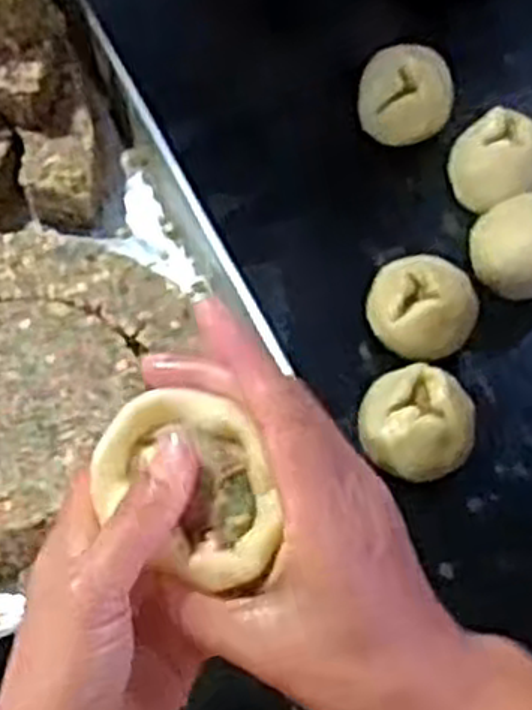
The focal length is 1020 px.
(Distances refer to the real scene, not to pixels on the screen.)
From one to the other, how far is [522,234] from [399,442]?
0.618 ft

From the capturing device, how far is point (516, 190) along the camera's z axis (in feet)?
2.651

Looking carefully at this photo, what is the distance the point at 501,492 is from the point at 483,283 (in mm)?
158

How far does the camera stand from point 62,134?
0.837 meters

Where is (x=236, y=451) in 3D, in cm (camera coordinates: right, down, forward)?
(-1.1, 3.4, 35.9)

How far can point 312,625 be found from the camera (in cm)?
34.0

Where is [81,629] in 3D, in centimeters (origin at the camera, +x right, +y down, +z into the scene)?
(-5.9, 8.9, 31.9)

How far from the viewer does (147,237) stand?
833 mm

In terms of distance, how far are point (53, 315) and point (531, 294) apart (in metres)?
0.358

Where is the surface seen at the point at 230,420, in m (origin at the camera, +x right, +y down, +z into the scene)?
(-0.013, 0.023, 0.358)

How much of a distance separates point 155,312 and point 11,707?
1.443ft

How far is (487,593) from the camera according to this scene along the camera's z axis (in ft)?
2.313

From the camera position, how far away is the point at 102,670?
32.4cm

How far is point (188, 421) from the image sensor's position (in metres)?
0.363

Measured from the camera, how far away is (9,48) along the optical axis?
784 millimetres

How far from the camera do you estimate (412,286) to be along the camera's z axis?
753mm
